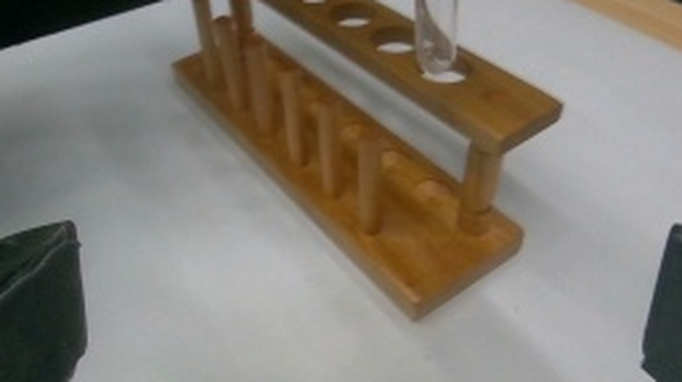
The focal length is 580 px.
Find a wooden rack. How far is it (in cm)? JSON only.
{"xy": [415, 224], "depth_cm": 27.1}
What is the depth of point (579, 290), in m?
0.258
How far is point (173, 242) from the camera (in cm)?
29.3
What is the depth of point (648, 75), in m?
0.366
